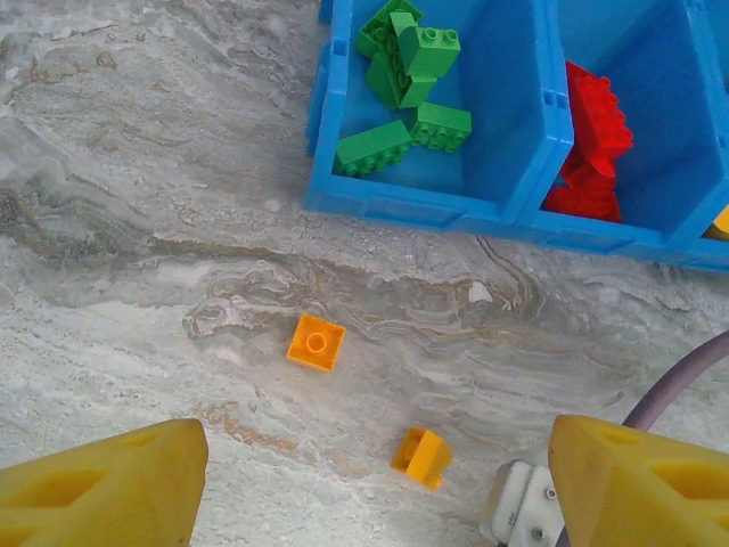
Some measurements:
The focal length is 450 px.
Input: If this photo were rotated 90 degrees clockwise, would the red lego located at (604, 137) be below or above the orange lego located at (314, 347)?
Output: Below
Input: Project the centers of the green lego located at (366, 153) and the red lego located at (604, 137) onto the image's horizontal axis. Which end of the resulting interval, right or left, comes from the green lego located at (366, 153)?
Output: Left
